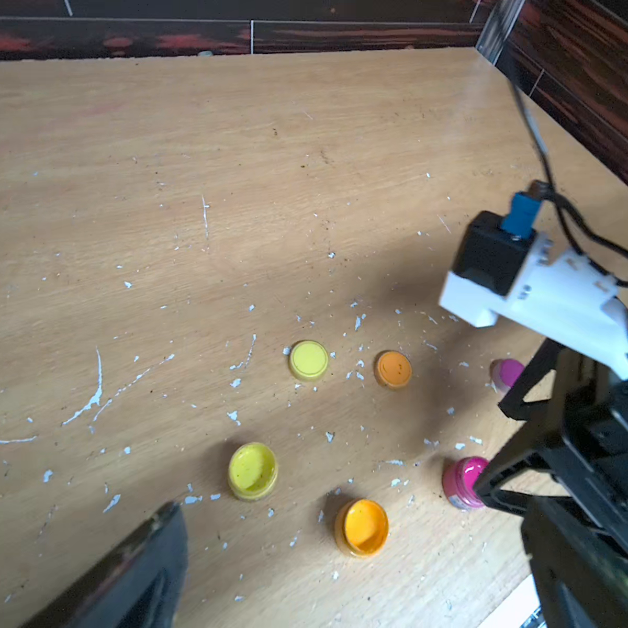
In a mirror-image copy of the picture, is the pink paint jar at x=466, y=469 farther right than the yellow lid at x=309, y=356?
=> no
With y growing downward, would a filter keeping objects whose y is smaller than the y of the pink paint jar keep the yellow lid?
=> yes
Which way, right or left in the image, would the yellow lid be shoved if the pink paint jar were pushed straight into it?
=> left
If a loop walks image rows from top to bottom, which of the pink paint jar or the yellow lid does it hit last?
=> the pink paint jar
